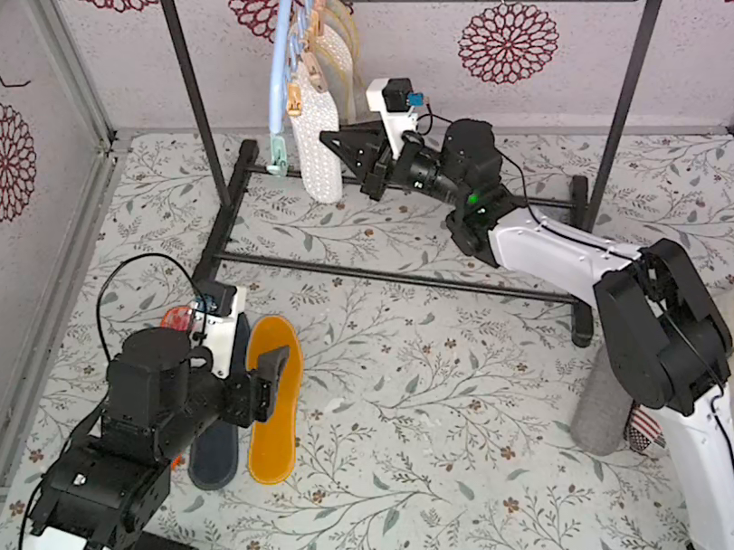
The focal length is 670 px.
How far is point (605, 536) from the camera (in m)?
0.807
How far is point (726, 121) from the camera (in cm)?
127.1
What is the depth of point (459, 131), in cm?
75.1
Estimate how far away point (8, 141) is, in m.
0.985
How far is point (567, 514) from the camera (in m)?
0.827
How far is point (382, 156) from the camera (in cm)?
79.8
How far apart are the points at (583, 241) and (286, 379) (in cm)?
47.4
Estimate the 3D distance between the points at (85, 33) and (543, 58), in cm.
77.1
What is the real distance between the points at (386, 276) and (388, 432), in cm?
23.7
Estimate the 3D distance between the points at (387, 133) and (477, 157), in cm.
11.3
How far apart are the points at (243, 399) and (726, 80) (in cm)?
99.7
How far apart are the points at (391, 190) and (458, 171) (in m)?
0.394
